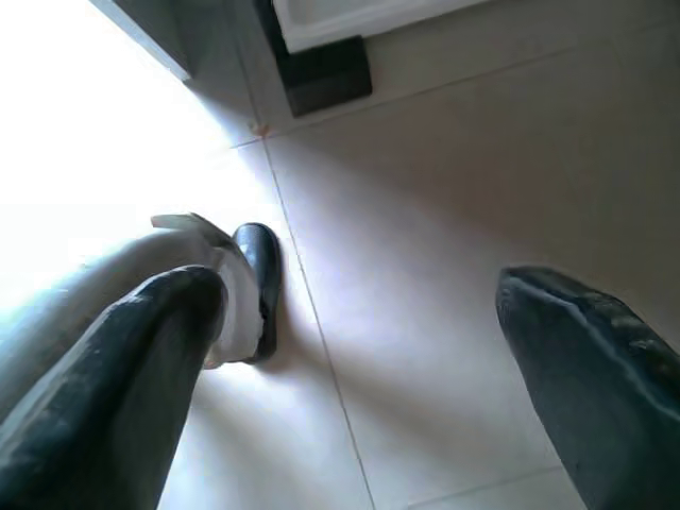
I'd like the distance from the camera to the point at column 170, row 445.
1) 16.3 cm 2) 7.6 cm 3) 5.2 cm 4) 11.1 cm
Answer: 2
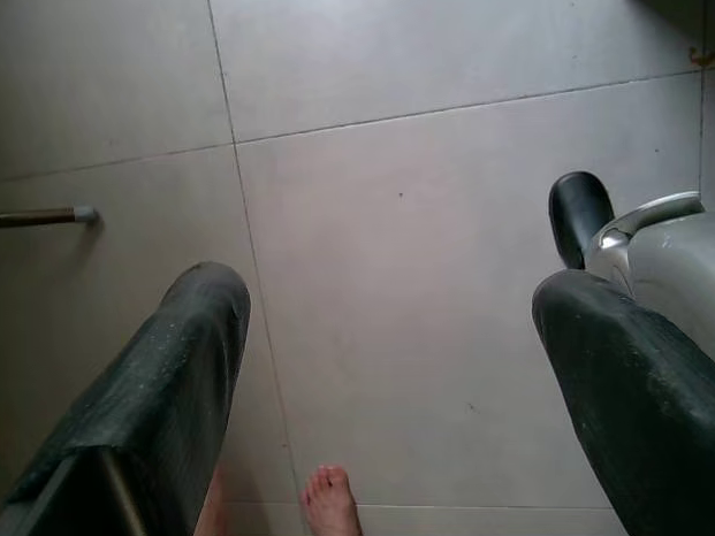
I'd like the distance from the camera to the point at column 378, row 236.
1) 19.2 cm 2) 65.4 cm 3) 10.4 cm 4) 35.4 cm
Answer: 2
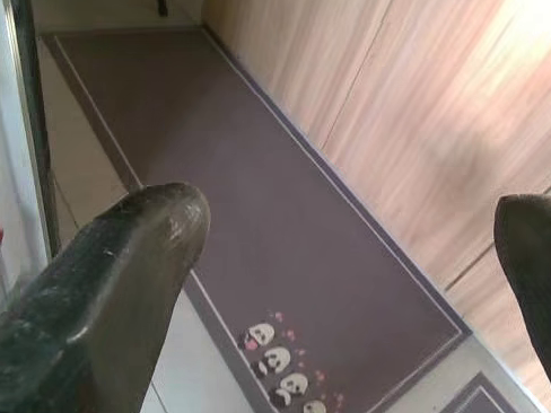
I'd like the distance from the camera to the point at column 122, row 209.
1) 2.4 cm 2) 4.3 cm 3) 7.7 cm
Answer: 3
